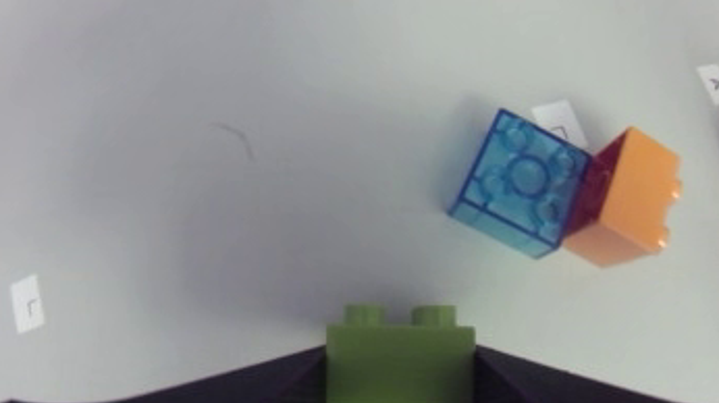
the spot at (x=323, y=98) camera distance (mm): 153
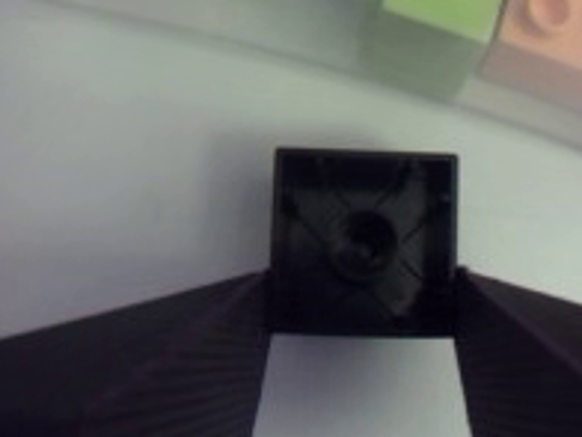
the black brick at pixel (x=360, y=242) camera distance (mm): 107
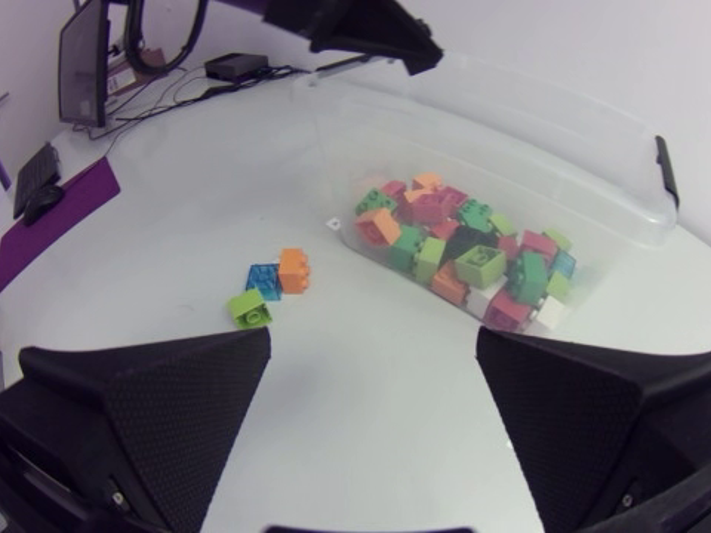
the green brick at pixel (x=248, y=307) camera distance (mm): 278
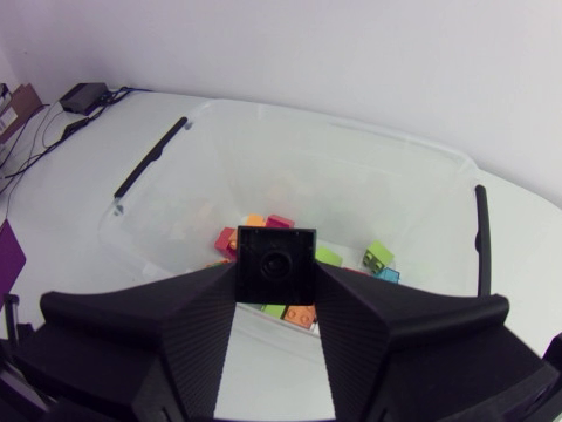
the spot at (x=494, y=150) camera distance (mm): 375
